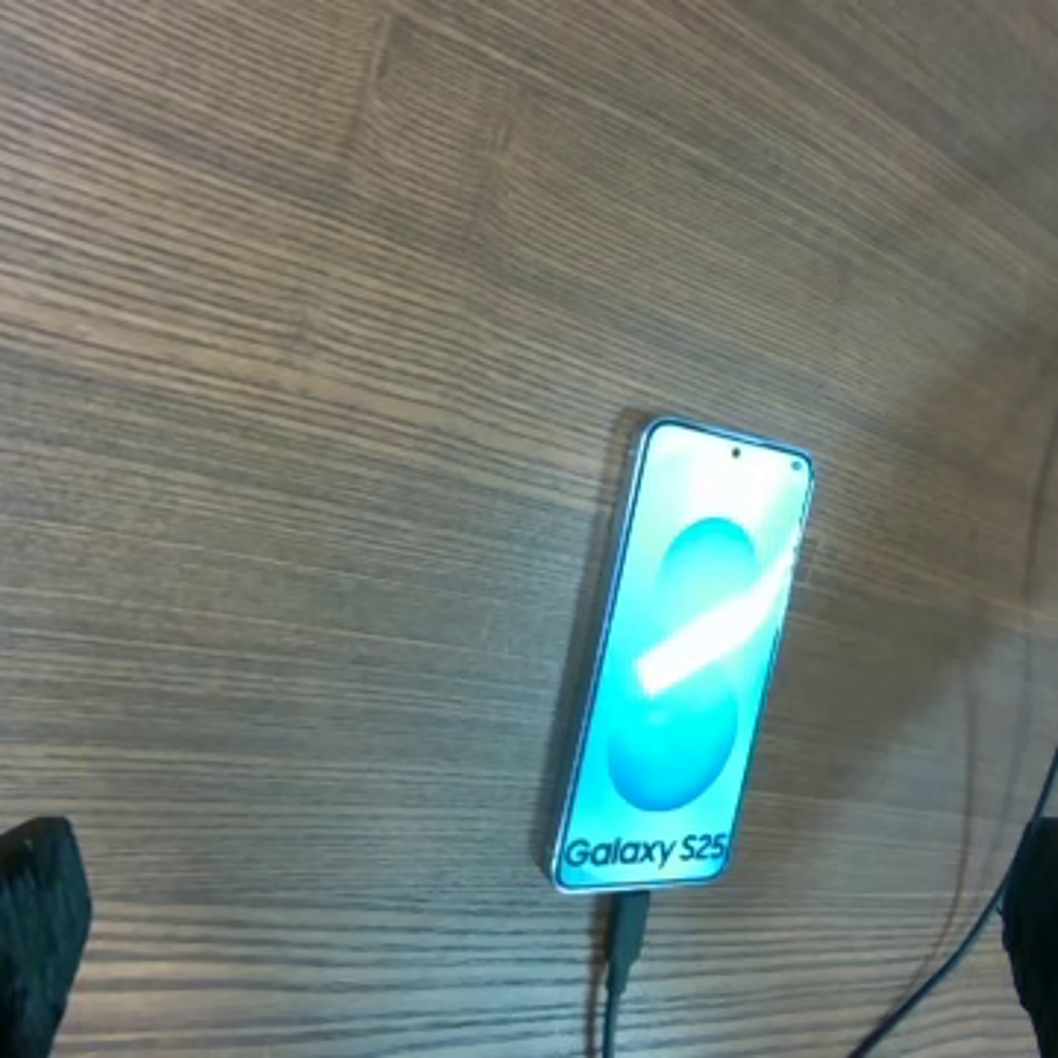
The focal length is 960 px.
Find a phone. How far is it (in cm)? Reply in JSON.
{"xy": [715, 509], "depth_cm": 29.1}
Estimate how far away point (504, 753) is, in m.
0.276
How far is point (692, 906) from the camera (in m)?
0.326
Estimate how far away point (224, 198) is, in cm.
21.3
